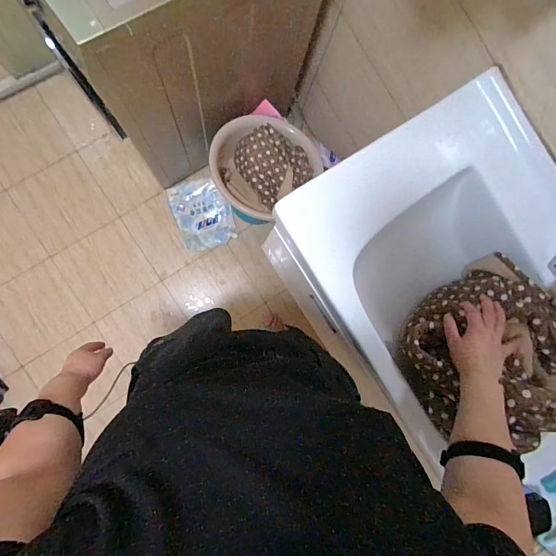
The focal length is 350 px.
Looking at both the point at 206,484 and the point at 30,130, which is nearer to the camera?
the point at 206,484

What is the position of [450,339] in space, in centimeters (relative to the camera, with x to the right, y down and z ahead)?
(30.2, 10.8, 61.1)

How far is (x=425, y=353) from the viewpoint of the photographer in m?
0.621

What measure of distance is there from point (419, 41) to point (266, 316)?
102.0cm

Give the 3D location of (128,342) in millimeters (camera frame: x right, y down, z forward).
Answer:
(-596, 257, 1390)

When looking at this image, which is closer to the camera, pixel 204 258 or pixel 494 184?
pixel 494 184

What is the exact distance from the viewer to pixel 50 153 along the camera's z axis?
137.6 centimetres

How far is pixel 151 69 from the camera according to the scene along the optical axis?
2.398 feet

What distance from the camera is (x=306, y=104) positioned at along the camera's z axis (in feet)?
4.617

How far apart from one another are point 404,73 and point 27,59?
1.400m

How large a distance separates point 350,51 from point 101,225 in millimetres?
1091

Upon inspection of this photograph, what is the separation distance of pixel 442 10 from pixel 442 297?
1.923 ft

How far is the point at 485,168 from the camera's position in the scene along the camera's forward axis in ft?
2.272

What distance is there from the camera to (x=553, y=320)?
62.4 cm

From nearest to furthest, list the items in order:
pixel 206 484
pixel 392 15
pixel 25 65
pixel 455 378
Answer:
pixel 206 484 → pixel 455 378 → pixel 392 15 → pixel 25 65

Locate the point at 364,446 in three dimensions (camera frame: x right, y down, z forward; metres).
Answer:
(0.097, 0.188, 0.390)

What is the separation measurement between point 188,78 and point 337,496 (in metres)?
0.887

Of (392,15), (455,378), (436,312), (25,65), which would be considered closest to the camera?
(455,378)

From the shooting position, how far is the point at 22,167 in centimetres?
136.5

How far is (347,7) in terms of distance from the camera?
3.092 feet

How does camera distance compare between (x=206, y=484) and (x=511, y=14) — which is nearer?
(x=206, y=484)

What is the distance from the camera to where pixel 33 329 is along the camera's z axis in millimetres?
1348

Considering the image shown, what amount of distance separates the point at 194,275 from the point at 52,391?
94.7 centimetres
